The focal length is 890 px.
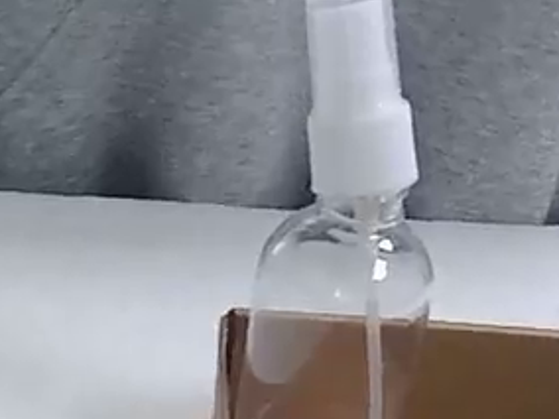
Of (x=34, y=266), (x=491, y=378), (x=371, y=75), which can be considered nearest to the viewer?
(x=371, y=75)

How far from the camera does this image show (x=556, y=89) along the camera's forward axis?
446mm

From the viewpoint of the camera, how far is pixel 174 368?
1.116 ft

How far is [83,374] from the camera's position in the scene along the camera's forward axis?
329 mm

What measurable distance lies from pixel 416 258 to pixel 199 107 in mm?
218

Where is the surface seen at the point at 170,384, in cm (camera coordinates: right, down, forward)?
(-4.1, 6.6, 33.1)

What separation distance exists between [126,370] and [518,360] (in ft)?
0.460

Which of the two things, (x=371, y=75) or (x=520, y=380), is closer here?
(x=371, y=75)

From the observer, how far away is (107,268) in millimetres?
397

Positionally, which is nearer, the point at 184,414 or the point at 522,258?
the point at 184,414

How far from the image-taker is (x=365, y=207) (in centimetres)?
22.7

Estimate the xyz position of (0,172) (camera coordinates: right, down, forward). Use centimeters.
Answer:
(-14.4, -2.0, 45.3)

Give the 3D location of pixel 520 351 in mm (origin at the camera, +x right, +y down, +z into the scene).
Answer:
(76, 46, 295)

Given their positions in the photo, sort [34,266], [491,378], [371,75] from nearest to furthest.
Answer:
[371,75] < [491,378] < [34,266]

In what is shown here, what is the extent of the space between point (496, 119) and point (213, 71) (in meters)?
0.137

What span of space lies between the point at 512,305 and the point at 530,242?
0.066 meters

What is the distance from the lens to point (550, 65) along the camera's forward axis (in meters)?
0.439

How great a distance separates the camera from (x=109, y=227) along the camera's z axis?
0.430m

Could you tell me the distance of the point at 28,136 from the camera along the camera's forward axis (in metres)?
0.443

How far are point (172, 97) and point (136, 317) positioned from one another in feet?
0.389

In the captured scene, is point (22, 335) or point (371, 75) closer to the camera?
point (371, 75)

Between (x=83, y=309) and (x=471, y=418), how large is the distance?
0.160 m

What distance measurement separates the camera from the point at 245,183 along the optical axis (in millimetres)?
461
